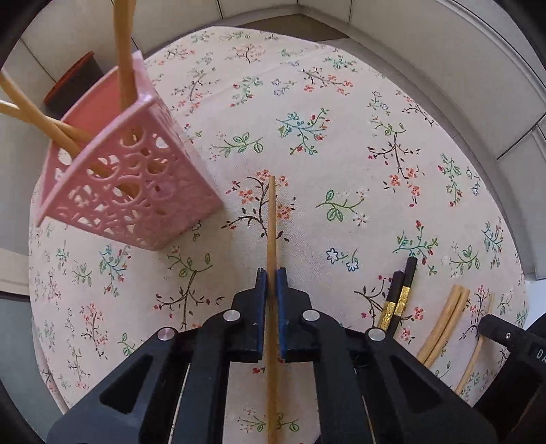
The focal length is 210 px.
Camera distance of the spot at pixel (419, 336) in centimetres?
11.1
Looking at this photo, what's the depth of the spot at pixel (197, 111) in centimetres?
17.8
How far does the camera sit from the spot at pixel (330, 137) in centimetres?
15.7
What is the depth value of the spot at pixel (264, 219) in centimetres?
14.3
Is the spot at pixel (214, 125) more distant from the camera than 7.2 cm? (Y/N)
Y.
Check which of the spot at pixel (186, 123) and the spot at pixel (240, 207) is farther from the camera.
spot at pixel (186, 123)
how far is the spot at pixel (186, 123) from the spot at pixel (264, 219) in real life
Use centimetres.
12.7
